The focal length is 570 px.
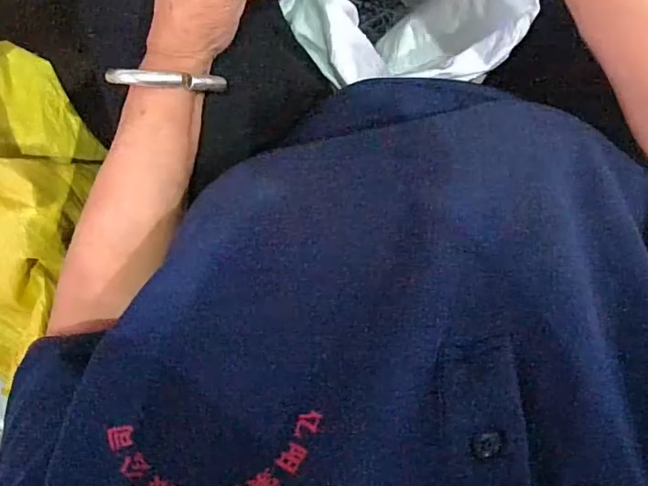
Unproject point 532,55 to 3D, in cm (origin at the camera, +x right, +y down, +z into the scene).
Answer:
(19.2, -16.6, 46.9)

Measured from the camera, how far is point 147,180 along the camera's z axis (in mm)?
331

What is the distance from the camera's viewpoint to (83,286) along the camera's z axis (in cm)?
34.0

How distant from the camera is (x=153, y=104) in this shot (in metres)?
0.33

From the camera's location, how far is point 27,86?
0.48 metres

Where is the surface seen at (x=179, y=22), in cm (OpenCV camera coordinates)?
(-9.0, -13.1, 31.7)

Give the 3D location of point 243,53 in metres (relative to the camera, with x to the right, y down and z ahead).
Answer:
(-0.066, -0.152, 0.435)

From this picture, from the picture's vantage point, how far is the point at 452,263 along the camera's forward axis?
0.792 feet

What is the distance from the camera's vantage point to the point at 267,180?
30.6 cm

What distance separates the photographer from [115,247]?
333mm

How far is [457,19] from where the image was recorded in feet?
1.75

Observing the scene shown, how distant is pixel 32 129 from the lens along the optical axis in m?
0.47
